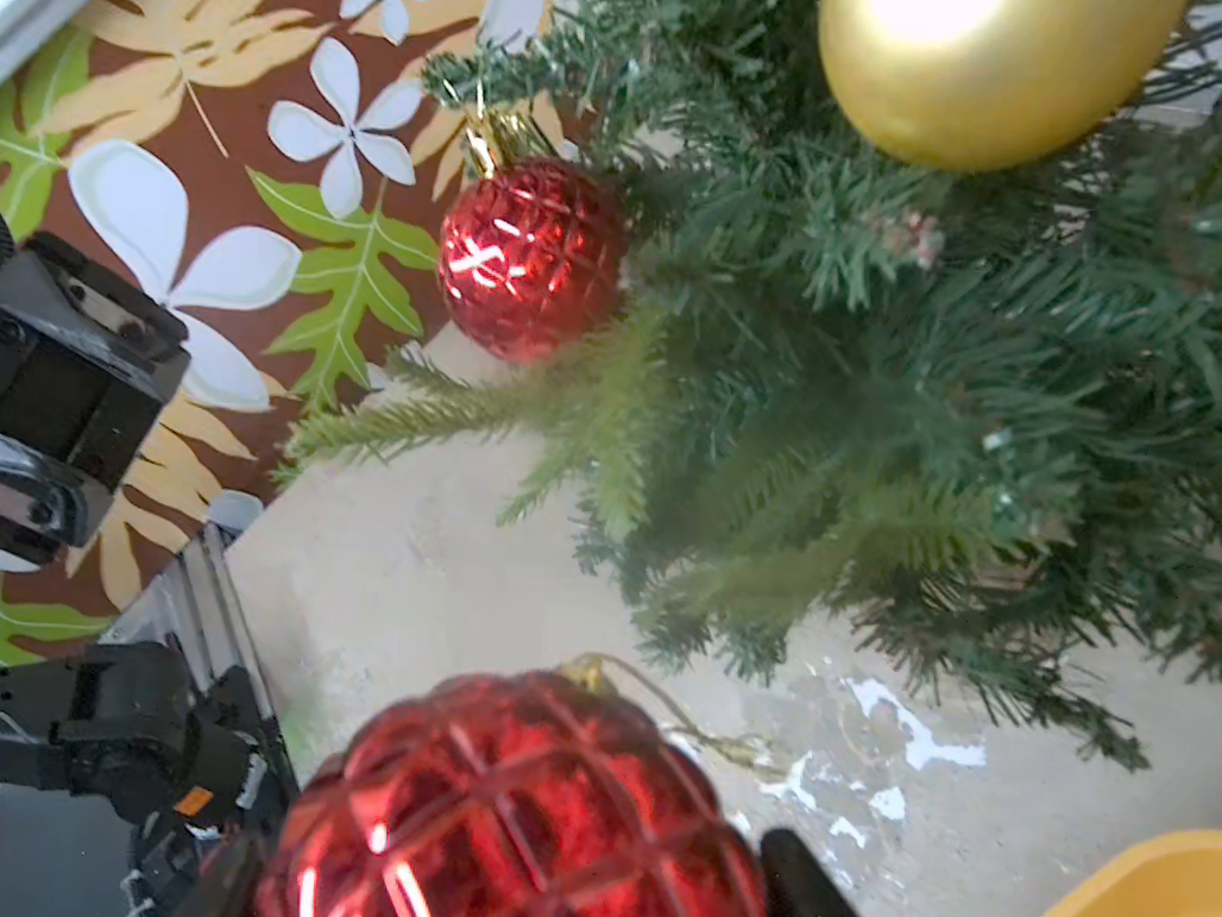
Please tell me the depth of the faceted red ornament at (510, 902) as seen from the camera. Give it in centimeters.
About 6.7 cm

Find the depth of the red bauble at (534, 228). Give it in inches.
About 8.4 in

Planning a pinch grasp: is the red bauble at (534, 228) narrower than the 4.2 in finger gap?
Yes

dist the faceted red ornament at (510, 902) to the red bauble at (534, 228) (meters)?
About 0.169 m

